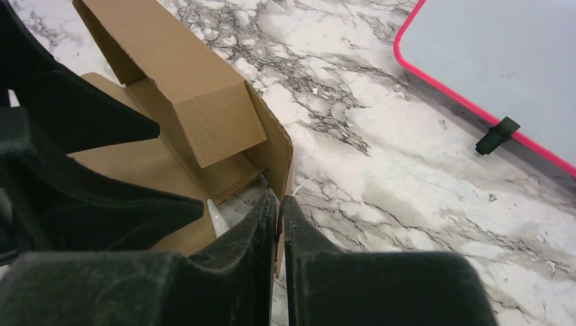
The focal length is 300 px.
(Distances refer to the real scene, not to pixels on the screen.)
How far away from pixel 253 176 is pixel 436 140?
0.168 meters

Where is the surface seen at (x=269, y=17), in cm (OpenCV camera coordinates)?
(-2.6, -18.8, 37.6)

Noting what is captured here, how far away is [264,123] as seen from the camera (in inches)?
7.00

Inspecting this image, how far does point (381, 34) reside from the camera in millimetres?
351

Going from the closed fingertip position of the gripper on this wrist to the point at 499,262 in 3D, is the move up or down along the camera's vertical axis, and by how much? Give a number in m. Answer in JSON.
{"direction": "down", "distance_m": 0.051}

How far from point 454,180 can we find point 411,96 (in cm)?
9.8

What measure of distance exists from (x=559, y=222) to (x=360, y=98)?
19.0 cm

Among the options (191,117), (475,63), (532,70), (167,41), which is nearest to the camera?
(191,117)

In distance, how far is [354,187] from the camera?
24.4 centimetres

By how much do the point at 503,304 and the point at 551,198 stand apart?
102 millimetres

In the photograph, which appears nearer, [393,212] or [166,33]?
[166,33]

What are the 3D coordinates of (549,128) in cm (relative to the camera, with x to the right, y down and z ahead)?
(19.9, -2.8, 22.3)

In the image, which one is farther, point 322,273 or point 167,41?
point 167,41

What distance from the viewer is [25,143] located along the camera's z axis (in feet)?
0.280

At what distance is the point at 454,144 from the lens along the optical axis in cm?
26.4

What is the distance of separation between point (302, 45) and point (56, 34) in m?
0.314

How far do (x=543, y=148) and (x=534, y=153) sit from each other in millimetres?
37

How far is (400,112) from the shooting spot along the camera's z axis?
0.939 feet

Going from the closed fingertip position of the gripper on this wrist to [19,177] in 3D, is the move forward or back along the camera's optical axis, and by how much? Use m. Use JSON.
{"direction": "back", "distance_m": 0.057}

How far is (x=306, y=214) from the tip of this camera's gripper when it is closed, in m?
0.088

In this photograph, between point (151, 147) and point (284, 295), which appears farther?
point (151, 147)

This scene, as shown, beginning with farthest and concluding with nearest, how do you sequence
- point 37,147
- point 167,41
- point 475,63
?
point 475,63, point 167,41, point 37,147

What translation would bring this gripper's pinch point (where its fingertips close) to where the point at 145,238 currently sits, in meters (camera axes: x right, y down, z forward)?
(-0.076, 0.023, 0.016)

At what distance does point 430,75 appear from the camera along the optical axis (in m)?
0.274

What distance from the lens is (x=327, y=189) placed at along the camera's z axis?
0.800ft

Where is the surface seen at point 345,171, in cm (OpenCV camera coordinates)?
(4.8, 0.6, 25.3)

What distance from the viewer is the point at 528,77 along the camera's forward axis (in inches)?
9.04
